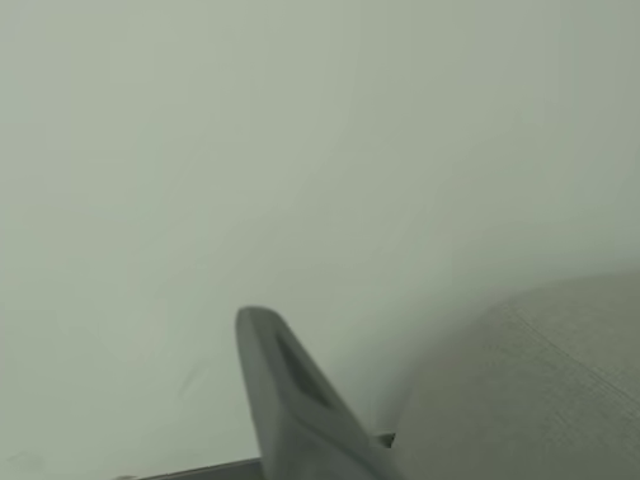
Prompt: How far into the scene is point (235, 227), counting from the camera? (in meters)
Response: 0.557 m

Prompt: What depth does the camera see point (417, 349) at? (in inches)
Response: 30.6 in

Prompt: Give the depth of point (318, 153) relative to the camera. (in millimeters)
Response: 562 mm

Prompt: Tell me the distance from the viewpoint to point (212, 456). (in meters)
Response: 0.705 m

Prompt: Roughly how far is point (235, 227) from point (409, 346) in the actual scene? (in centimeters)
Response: 30.2 cm

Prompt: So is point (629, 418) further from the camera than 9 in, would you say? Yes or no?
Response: yes

